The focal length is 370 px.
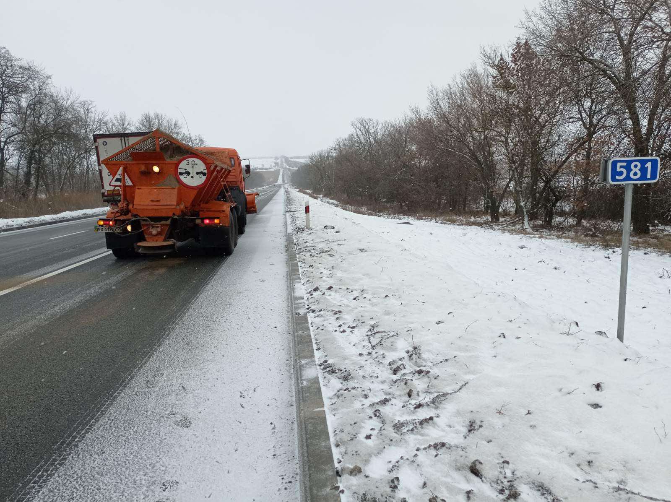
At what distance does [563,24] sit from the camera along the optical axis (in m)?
13.4

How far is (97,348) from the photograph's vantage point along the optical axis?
13.8ft

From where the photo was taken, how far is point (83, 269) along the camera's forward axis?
7926 mm

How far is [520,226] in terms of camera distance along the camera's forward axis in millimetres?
18391

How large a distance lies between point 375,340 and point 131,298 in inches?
163

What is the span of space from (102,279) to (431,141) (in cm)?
2008

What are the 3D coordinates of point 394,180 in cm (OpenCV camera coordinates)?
(553, -657, 3484)

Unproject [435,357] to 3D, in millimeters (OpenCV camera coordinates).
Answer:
(956, 1022, 3572)

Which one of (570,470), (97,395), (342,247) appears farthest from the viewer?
(342,247)

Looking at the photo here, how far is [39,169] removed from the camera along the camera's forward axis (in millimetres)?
32250

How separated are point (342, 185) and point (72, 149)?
30269 mm

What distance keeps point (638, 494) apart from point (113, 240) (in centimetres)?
947

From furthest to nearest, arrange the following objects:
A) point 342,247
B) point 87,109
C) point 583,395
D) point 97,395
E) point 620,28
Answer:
point 87,109, point 620,28, point 342,247, point 97,395, point 583,395

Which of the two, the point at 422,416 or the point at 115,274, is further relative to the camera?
the point at 115,274

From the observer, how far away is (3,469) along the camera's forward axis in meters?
2.43

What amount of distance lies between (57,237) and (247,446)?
1419cm

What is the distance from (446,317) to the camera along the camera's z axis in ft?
14.6

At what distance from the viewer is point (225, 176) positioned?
980 cm

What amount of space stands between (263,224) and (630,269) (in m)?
13.5

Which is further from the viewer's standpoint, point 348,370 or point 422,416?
point 348,370

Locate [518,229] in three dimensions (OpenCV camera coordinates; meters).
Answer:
(8.50, -0.99, 17.36)

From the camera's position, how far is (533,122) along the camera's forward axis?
1614cm
